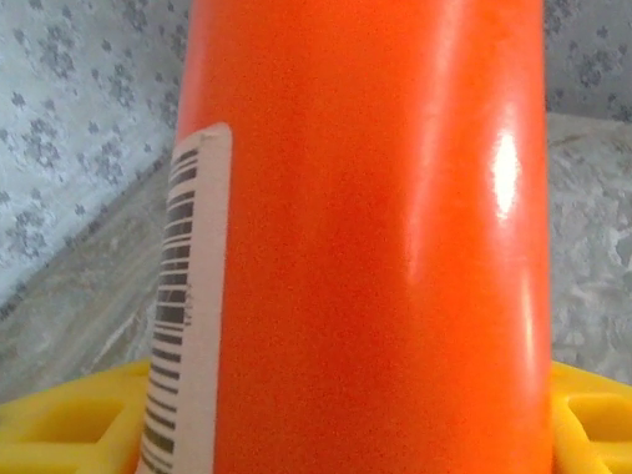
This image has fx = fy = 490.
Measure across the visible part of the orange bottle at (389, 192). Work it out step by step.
Physical span ~ 4.6 cm
Endpoints: (171, 192), (546, 192)
Apparent span = 546 - 171 = 375 px
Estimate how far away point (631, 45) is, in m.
0.58
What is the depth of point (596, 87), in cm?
62.7
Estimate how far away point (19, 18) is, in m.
0.42
